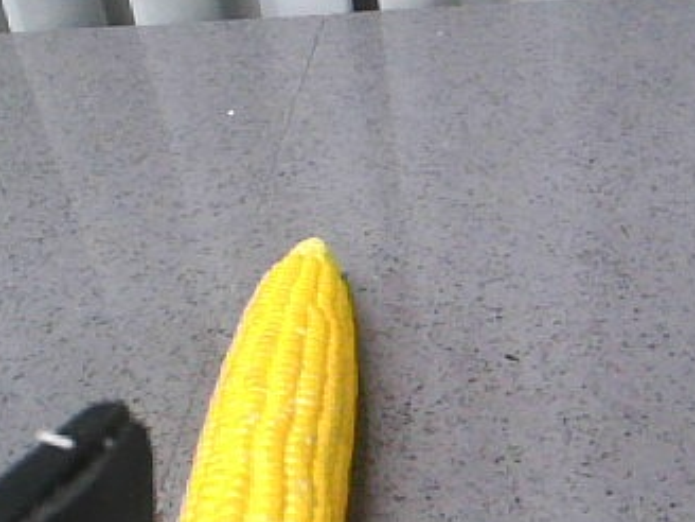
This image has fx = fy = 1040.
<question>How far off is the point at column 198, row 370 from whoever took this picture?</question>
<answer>43.1 centimeters</answer>
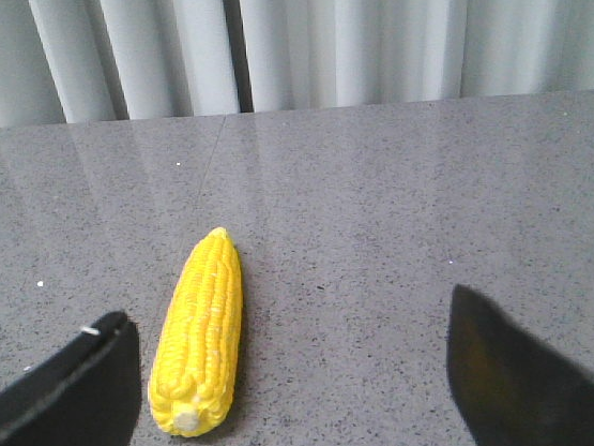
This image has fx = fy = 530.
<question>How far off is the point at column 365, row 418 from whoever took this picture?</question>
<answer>31.5 centimeters</answer>
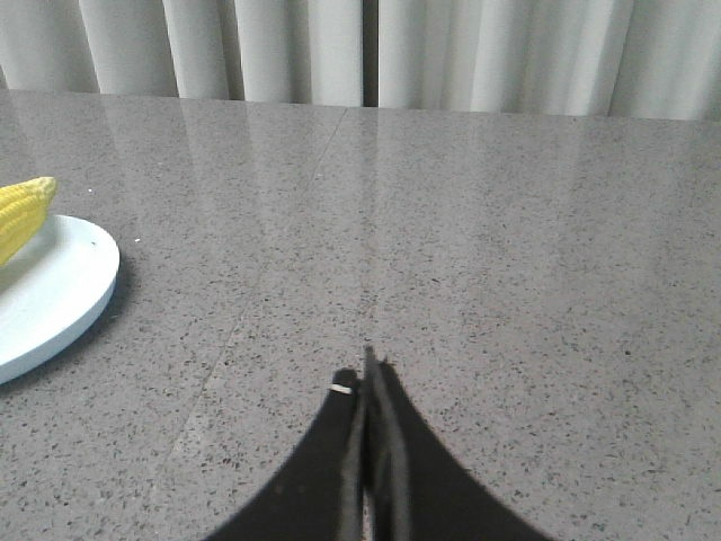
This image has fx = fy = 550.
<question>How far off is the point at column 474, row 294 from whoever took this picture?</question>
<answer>37.5 centimeters</answer>
